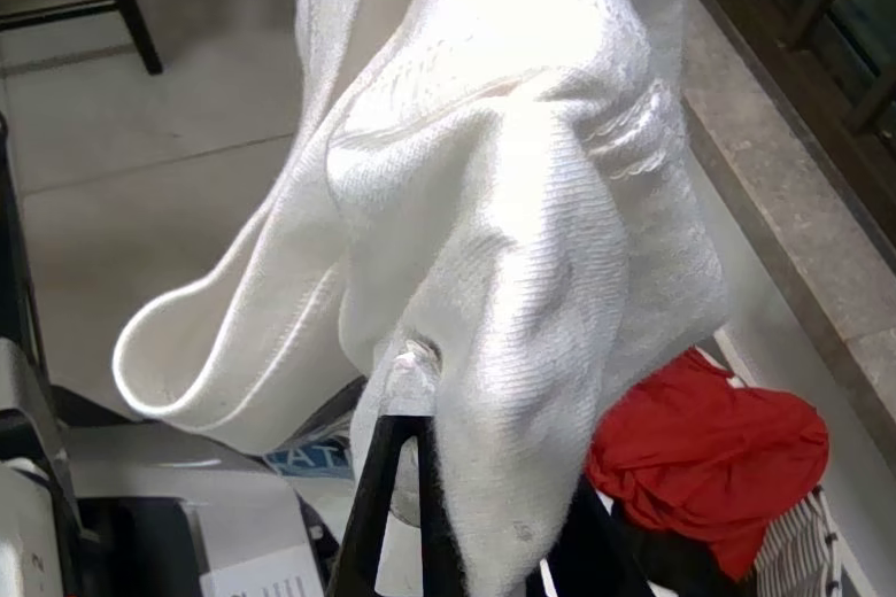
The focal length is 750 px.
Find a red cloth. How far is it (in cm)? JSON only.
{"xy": [708, 457], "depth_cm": 56.0}
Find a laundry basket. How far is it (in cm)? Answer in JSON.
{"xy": [800, 570], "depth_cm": 60.0}
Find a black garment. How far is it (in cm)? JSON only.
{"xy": [677, 564], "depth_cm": 57.7}
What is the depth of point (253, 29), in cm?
137.4
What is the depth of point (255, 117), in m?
1.288
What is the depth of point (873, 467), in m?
0.742
